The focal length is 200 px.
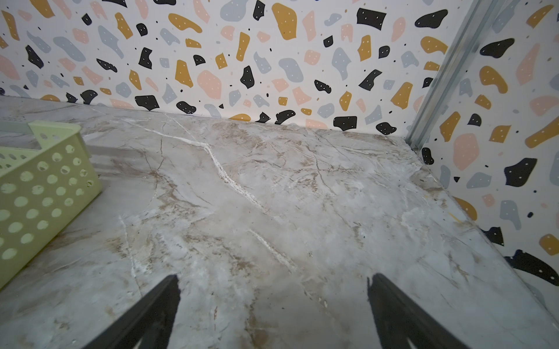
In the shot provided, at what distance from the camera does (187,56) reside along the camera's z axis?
1.411ft

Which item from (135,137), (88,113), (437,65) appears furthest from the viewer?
(88,113)

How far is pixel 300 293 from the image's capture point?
18.5 cm

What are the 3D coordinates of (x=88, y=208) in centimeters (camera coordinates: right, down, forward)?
(-23.0, 4.2, 24.0)

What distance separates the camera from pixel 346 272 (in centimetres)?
20.3

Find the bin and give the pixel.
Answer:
(39, 187)

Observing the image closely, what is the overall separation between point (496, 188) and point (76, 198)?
0.580m

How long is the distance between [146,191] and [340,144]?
345 mm

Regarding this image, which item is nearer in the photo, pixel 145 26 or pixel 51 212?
pixel 51 212

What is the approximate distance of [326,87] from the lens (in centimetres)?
43.9

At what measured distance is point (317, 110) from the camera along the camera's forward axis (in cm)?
47.0

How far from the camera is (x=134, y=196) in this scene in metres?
0.261

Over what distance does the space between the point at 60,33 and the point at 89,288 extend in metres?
0.541

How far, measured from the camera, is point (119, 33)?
16.31 inches

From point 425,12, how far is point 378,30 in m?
0.079

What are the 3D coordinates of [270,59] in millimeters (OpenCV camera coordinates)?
(-10, -225, 418)

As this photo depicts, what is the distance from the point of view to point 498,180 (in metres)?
0.303

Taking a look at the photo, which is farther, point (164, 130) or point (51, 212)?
point (164, 130)
